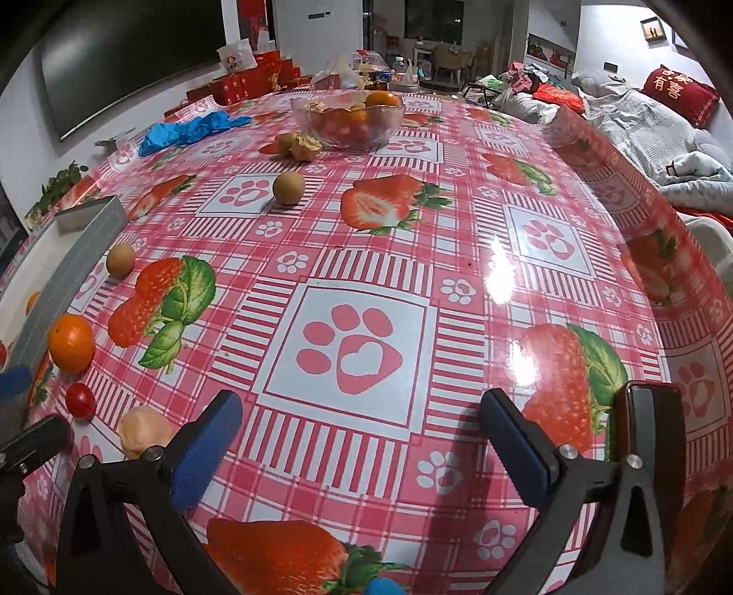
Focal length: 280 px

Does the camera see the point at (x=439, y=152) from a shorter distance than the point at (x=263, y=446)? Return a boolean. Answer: False
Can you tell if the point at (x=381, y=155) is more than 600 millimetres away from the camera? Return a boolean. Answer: False
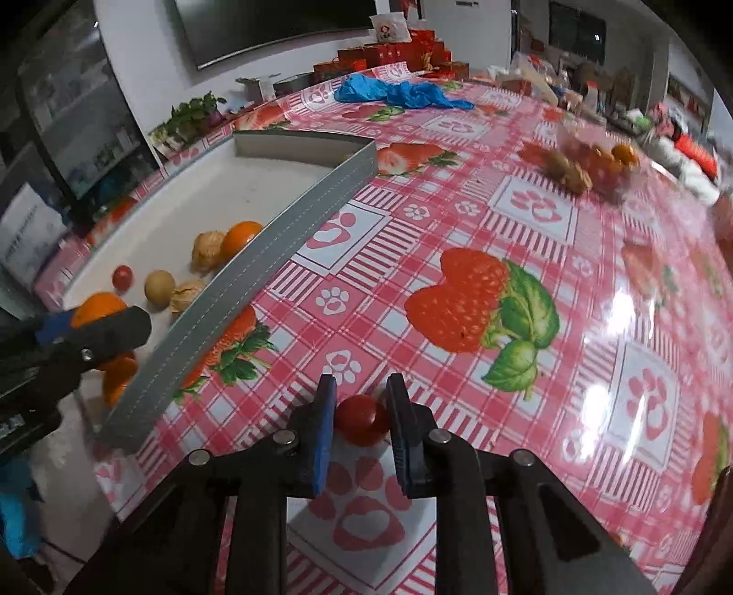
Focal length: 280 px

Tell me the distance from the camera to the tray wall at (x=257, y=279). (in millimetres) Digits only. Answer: 165
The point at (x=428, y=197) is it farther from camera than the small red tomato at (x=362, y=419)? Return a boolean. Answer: True
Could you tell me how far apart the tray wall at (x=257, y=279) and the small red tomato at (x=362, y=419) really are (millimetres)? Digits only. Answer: 107
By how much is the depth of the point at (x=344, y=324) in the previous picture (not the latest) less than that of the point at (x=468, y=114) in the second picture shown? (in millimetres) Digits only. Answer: 181
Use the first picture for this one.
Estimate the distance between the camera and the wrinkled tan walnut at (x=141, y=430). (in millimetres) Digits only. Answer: 85
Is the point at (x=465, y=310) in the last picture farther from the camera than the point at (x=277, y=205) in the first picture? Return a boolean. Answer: False
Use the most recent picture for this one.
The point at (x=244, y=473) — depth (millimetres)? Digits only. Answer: 62
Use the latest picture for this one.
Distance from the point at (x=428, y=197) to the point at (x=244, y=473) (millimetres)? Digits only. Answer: 213
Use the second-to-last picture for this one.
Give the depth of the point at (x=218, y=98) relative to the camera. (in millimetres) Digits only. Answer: 1333
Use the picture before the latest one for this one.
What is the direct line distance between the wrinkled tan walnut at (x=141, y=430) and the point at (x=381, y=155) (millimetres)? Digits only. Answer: 290
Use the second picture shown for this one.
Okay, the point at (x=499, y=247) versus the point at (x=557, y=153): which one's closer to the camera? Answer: point at (x=499, y=247)
